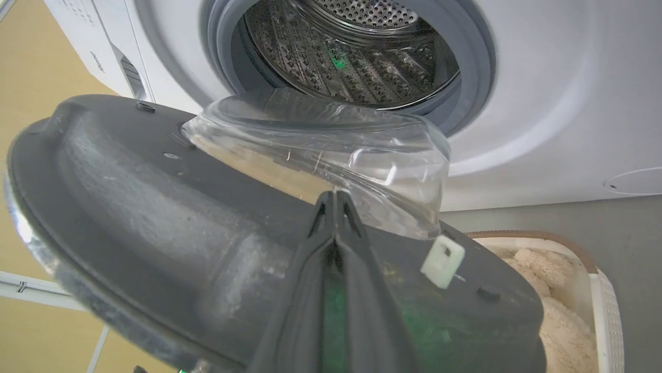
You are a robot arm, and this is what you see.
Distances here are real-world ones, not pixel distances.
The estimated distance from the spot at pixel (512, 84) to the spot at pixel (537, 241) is 10.4 inches.
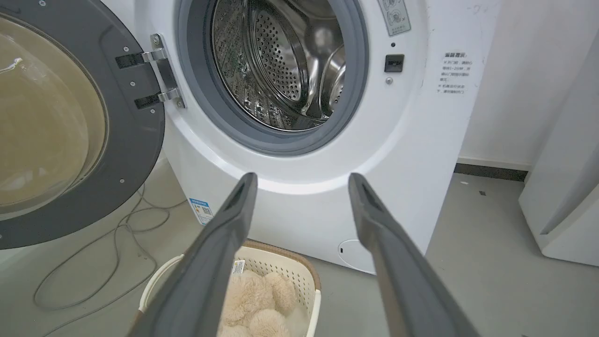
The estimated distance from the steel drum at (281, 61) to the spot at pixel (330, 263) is 24.3 inches.
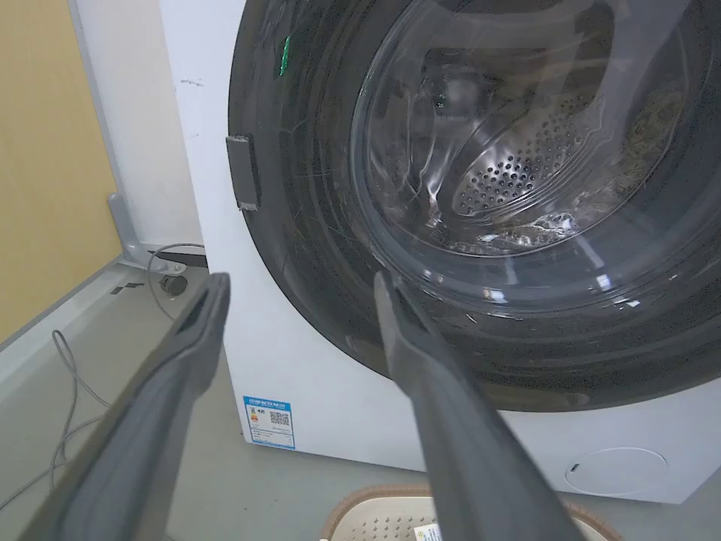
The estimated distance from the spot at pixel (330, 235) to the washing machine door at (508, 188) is 6.9 inches.
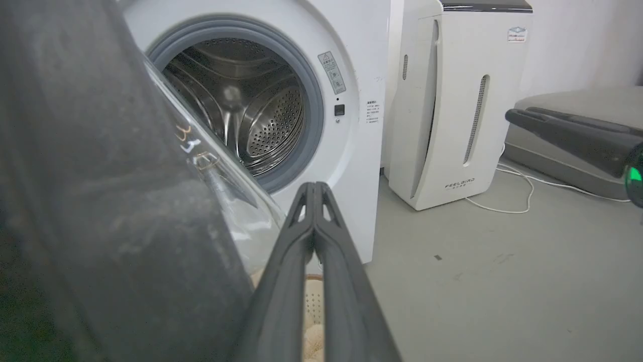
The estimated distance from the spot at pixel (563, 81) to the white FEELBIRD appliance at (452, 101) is 40.5 inches.
